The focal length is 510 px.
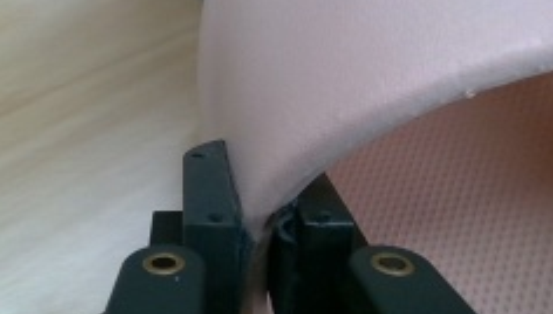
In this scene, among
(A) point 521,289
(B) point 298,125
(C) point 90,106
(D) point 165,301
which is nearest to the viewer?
(D) point 165,301

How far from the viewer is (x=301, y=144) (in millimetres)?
85

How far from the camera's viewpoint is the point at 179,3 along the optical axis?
0.801 feet

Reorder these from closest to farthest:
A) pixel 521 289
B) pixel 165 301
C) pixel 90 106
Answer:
pixel 165 301, pixel 521 289, pixel 90 106

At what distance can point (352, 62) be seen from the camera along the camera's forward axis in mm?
83

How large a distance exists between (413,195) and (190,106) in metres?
0.098

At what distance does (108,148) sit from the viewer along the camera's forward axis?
208 mm

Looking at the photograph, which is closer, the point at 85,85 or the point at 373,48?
the point at 373,48

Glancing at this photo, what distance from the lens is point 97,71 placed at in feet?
0.726

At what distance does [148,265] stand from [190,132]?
150mm

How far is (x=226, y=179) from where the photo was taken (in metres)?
0.093

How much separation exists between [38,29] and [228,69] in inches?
6.01

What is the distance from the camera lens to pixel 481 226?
0.189 metres

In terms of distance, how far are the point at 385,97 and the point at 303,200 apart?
0.074 feet

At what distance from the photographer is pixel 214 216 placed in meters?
0.081

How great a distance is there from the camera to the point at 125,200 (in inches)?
7.89

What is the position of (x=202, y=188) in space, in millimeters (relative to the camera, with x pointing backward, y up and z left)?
(-89, -6, 13)

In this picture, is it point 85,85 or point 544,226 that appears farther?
point 85,85

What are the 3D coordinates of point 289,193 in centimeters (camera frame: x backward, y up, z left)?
(-8.7, -0.6, -0.2)

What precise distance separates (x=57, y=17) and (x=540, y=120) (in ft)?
0.678

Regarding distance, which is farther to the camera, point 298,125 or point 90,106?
point 90,106

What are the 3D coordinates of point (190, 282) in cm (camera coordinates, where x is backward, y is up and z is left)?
(-6.9, -1.7, 1.2)

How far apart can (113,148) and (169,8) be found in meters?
0.078
